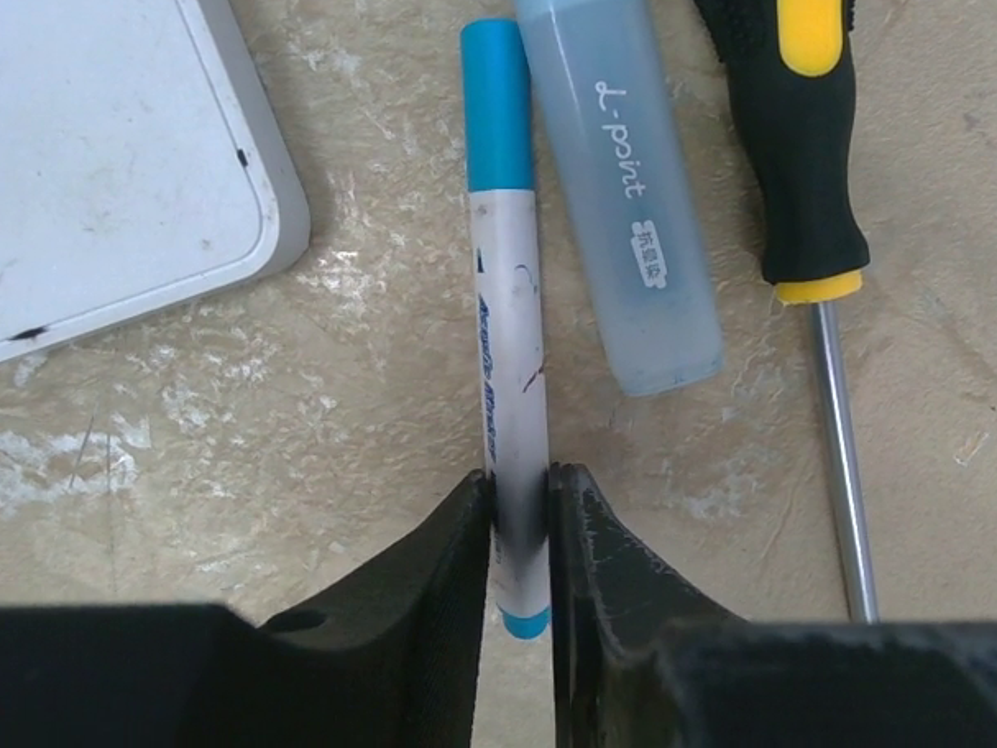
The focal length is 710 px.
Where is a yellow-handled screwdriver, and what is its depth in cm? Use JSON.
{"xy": [772, 0], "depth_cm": 11.7}
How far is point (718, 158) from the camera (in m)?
0.14
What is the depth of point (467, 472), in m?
0.15
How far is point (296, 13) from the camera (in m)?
0.13
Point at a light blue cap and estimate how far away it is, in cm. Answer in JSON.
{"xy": [491, 41], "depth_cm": 12.6}
